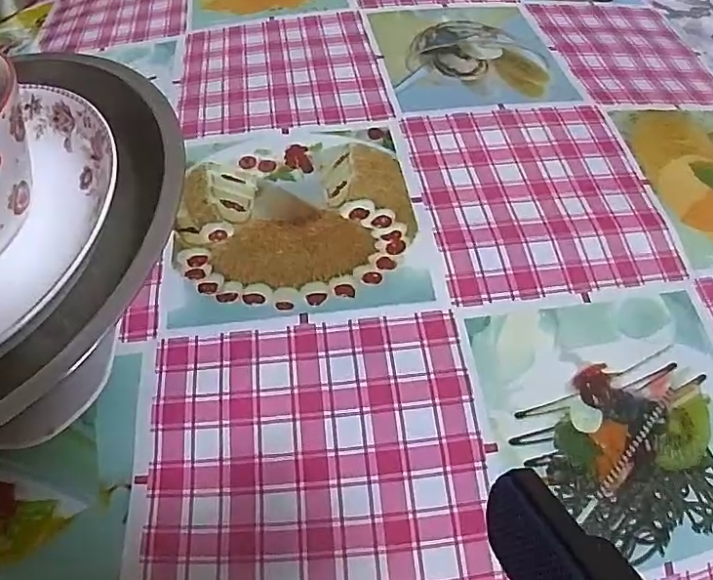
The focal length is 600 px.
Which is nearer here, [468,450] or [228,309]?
[468,450]

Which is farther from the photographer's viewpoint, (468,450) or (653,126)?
(653,126)

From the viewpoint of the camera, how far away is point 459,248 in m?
0.263

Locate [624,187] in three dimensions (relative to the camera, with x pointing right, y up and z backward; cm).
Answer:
(14.2, 5.1, -28.8)

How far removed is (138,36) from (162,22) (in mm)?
23

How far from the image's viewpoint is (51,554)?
0.581ft

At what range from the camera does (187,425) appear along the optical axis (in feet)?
0.701

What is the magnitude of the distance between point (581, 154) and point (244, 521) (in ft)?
0.800

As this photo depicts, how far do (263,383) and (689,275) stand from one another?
20.2cm

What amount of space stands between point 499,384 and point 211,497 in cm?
11.5

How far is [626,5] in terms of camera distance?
15.91 inches

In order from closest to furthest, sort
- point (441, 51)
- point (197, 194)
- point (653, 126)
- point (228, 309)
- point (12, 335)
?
point (12, 335) → point (228, 309) → point (197, 194) → point (653, 126) → point (441, 51)

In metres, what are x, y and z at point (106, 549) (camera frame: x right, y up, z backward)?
(-0.083, -0.091, -0.181)

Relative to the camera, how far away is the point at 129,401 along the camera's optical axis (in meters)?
0.219

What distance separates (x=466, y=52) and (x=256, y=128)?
14.8 centimetres

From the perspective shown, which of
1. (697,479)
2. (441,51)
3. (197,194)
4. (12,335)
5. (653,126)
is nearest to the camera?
(12,335)

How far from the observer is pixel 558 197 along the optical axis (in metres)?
0.282

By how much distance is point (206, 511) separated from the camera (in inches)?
7.62

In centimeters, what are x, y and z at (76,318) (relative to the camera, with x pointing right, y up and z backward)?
(-8.9, -0.9, -17.6)

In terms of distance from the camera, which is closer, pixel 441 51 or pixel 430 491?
pixel 430 491

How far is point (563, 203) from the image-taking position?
280mm

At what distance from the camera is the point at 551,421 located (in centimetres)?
21.5

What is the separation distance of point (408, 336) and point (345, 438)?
0.050 meters
